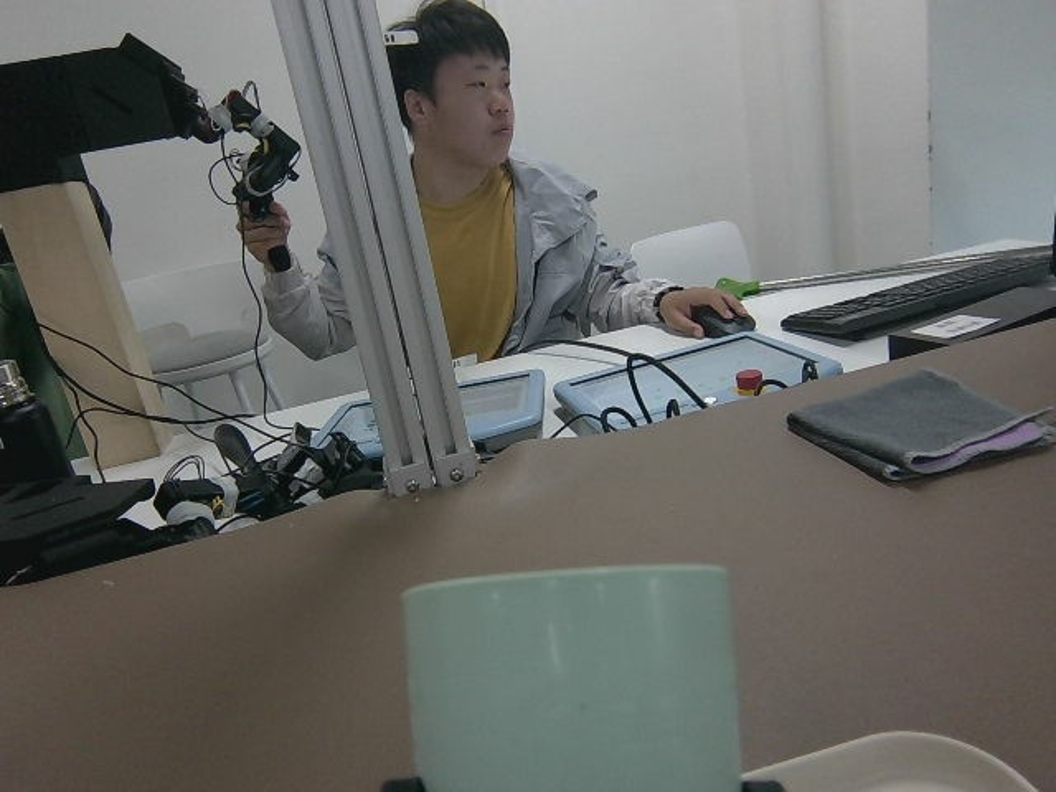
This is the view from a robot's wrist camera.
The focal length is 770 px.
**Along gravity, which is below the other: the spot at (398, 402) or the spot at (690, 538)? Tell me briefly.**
The spot at (690, 538) is lower.

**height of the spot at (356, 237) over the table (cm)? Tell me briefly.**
It's 19.2cm up.

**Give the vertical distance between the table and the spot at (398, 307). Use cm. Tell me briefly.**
Its height is 14.1cm.

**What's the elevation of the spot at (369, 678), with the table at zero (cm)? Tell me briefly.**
It's 0.0cm up.

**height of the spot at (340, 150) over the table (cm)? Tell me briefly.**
Its height is 24.8cm.

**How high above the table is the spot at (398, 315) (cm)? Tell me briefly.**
It's 13.5cm up.

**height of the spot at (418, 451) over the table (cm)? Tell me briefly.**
It's 3.6cm up.

